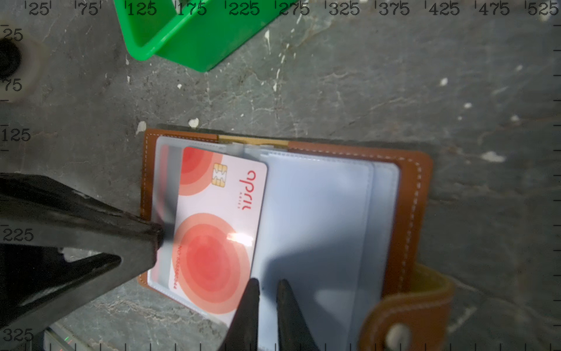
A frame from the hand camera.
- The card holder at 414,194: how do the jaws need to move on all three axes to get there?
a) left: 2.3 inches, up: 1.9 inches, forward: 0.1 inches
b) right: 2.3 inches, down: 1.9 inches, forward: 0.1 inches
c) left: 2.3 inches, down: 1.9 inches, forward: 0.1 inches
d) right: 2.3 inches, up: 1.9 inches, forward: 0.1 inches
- d
